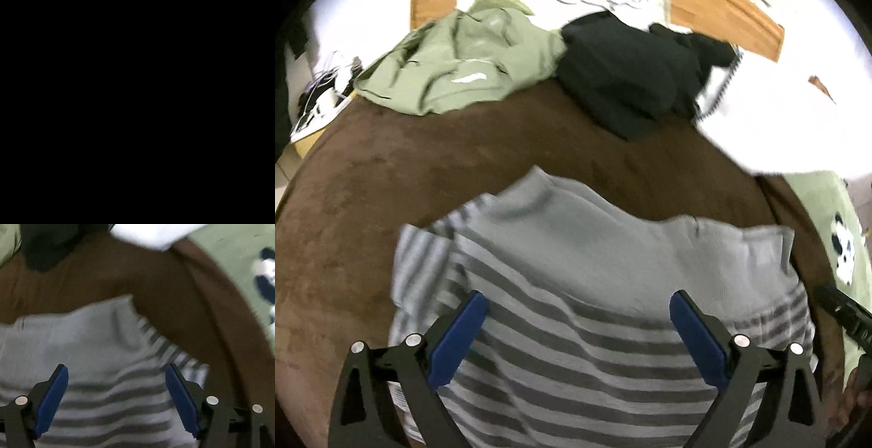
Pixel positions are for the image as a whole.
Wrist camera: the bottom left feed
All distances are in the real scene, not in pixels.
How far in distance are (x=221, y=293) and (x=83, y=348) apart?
0.190m

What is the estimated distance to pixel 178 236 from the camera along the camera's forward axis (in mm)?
266

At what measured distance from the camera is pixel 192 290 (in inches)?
10.75

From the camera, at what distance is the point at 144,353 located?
0.196m

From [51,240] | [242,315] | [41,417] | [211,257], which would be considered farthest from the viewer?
[51,240]

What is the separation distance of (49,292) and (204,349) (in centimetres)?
30.0

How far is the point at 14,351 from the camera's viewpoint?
198 mm

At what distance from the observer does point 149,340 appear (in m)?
0.212

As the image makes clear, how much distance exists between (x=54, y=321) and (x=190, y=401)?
0.188 m

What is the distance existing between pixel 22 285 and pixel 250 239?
0.457 m

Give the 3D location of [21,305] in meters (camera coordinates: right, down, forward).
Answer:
(-0.240, -0.061, 0.291)

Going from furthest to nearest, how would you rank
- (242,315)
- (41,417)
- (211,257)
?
(211,257) > (242,315) > (41,417)

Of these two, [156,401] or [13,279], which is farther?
[13,279]

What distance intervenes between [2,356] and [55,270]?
226 mm

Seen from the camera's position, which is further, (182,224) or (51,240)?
(51,240)

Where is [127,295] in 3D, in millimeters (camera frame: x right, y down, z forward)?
(-17, -68, 280)

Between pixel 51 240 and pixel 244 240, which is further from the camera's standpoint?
pixel 51 240

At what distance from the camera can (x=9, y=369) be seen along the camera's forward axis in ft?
0.606

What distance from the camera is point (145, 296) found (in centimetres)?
27.6

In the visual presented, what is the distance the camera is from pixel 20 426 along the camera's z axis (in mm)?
51

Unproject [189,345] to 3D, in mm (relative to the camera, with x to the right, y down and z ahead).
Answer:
(74, 14, 232)

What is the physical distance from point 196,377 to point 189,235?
23.1 centimetres

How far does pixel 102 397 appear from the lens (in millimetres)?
165
